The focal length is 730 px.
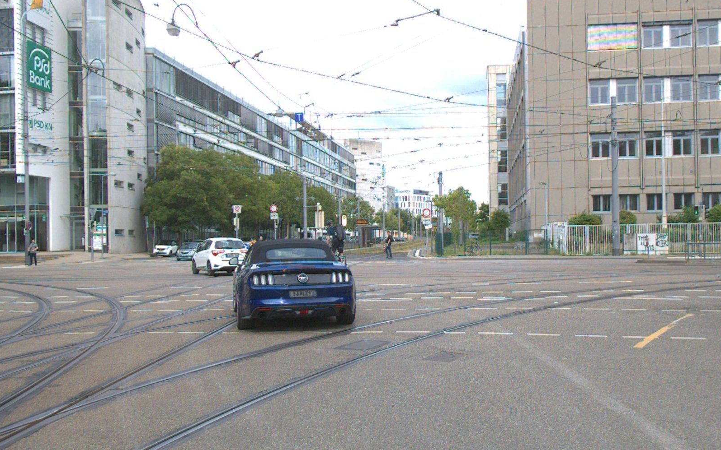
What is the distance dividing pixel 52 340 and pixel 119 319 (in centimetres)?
269

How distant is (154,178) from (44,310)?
6233 centimetres

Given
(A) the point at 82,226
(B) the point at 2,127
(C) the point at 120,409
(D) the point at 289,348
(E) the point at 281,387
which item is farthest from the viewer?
(A) the point at 82,226

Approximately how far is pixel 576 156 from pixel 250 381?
201 feet

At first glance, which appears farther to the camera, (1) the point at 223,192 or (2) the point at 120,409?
(1) the point at 223,192

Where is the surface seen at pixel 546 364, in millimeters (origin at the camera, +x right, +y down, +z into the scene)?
(2133, 1520, 8257)

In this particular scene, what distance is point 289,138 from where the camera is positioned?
104 ft

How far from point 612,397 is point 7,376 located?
621 centimetres

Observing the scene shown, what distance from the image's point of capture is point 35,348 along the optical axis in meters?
10.0

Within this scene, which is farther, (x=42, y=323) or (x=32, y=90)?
(x=32, y=90)

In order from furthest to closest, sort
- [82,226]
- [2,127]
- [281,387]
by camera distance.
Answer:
1. [82,226]
2. [2,127]
3. [281,387]

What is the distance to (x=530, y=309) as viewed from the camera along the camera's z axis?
1332cm

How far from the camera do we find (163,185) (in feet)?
233

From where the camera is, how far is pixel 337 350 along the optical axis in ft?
30.0

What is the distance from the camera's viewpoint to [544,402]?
6.54 metres

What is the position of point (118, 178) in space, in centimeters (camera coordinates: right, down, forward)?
(-2238, -408, 6876)

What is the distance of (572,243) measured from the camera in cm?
4967

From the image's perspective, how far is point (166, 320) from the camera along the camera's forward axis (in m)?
13.1

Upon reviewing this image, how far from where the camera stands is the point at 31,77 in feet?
210

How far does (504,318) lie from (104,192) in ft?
183

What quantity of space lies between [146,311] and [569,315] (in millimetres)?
8115

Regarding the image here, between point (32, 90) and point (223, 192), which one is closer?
point (32, 90)

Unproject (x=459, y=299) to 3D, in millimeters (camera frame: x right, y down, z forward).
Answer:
(2141, 1534, 15624)
